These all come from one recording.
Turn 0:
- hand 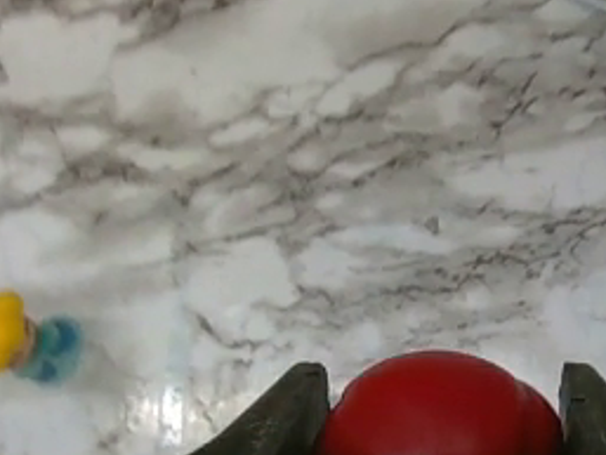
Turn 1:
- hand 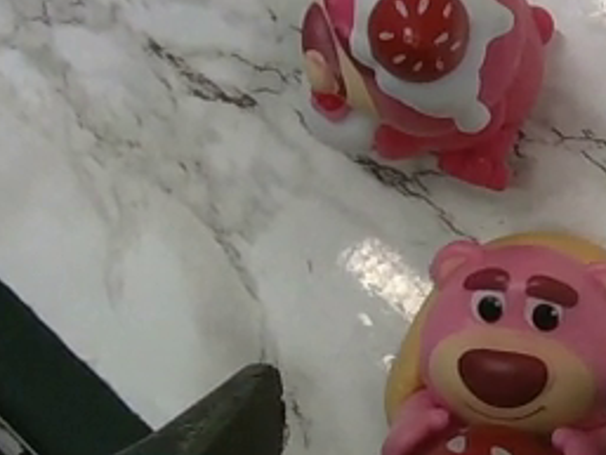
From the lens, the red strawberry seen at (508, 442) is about 13.7 centimeters away.
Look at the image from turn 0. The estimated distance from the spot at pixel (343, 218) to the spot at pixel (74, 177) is 11.4 centimeters.
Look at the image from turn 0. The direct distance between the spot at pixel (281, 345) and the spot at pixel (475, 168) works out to 9.4 centimeters.
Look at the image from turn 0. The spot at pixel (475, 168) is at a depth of 32.9 centimeters.
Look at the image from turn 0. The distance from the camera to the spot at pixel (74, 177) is 38.9 centimeters.
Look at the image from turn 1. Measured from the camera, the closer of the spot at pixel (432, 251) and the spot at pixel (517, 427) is the spot at pixel (517, 427).
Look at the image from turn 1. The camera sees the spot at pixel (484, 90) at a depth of 13.7 centimeters.
